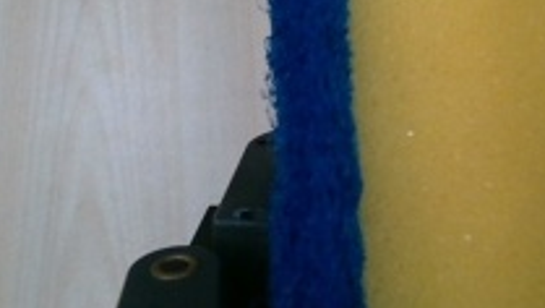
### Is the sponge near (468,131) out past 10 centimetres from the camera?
No.

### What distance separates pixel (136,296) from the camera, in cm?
7.4

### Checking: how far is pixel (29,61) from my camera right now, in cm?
24.1

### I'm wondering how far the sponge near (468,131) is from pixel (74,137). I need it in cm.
19.5

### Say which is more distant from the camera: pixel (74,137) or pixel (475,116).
pixel (74,137)

